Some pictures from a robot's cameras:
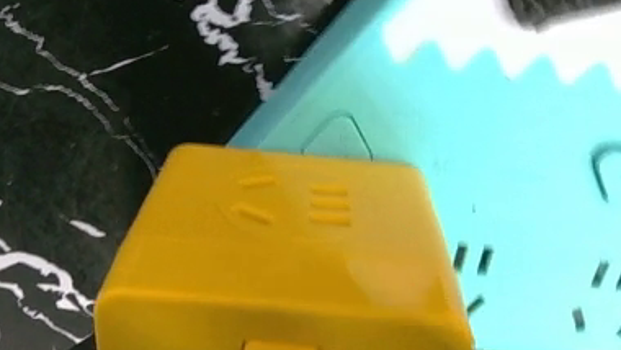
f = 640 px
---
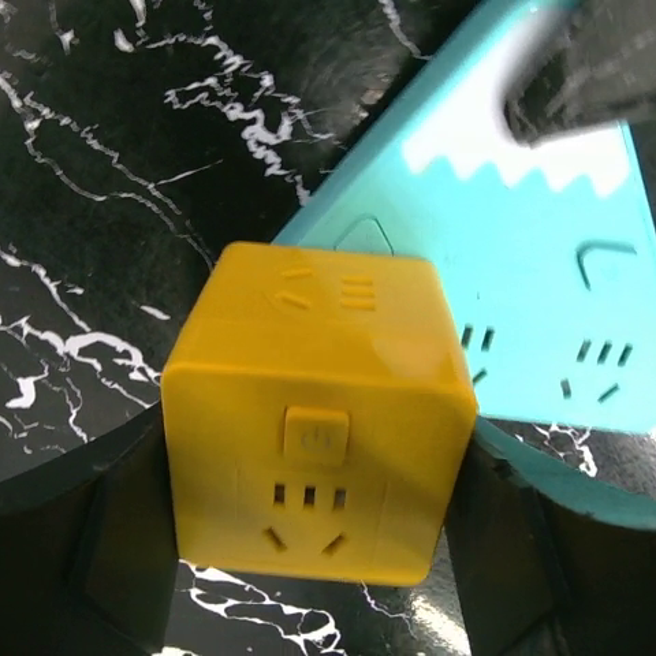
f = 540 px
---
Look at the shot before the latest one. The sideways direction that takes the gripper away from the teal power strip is left.
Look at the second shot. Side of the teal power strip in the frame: right.
